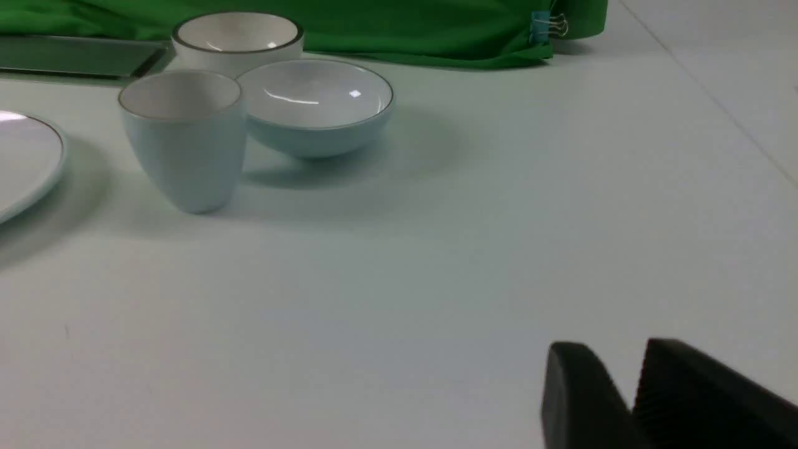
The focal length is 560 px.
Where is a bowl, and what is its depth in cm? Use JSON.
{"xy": [217, 38], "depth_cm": 56.3}
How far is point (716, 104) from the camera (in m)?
0.56
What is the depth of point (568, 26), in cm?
65.6
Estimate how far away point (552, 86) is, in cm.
58.1
